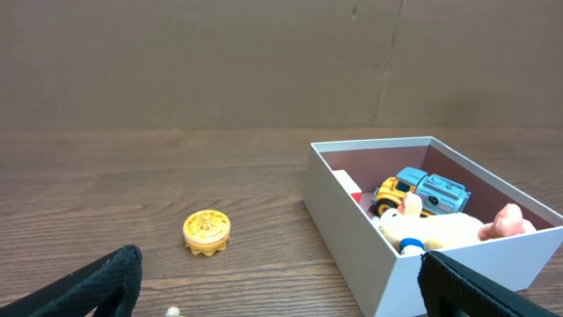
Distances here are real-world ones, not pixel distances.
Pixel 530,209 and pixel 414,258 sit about 176 millimetres from each other.
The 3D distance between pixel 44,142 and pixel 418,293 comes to 616 millimetres.
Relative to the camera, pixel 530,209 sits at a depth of 291 millimetres.
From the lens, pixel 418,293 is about 240 millimetres away.
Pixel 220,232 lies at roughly 314 millimetres from the camera.
